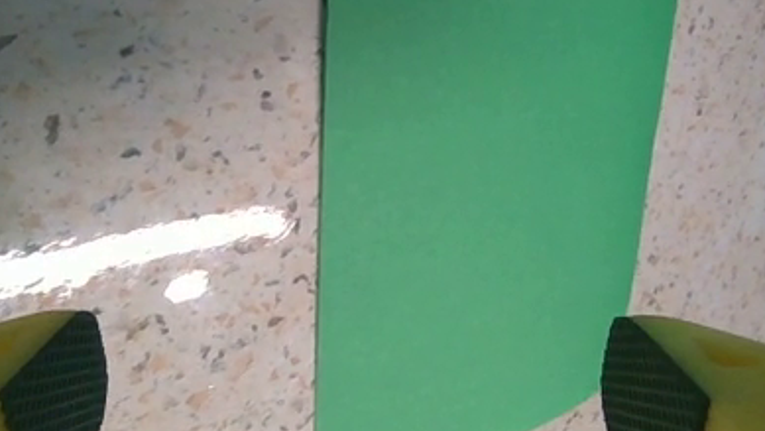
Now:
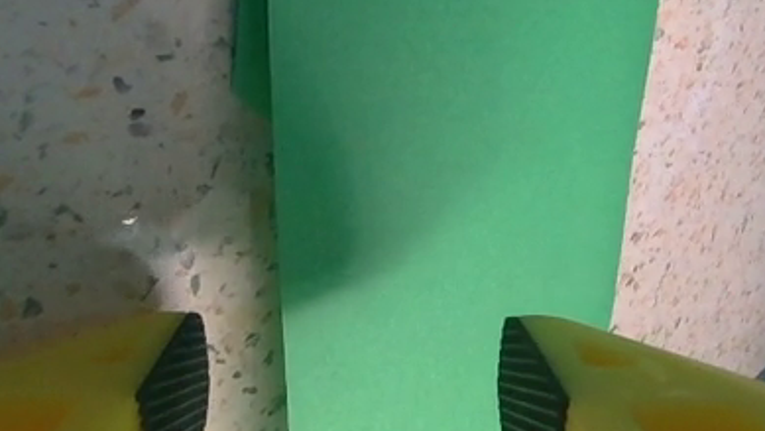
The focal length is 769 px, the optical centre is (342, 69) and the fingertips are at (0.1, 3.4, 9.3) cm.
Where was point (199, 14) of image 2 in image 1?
[307, 31]
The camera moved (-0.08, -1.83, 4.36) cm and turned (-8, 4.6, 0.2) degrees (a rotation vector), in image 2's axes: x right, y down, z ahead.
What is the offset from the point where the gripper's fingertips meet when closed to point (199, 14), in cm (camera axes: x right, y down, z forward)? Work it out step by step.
In image 1: (307, 31)
Lens distortion: small
Corrected for the turn = (307, 31) rotated by (8, -4.6, -0.2) degrees = (243, -79)
Parallax in y = -79 - 14 = -93 px
Pixels from centre = -79 - 69 = -148 px
Depth = (focal length * move down - pixels from centre * move ahead) / parallax = (769 * (-1.83) - (-148) * 4.36) / (-93) = (-1407.27 - (-645.28)) / (-93) = -761.99 / (-93) = 8.2 cm
Right of the camera = (x - centre x) * depth / focal length = (199 - 342) * 8.2 / 769 = -1.5 cm
Down from the camera = (y - centre y) * depth / focal length = (14 - 69) * 8.2 / 769 = -0.6 cm
Offset = (right, down, depth) - fingertips = (-1.5, -0.6, 8.2) - (0.1, 3.4, 9.3) = (-1.6, -4.0, -1.1) cm
Is that point where the fingertips would close? no
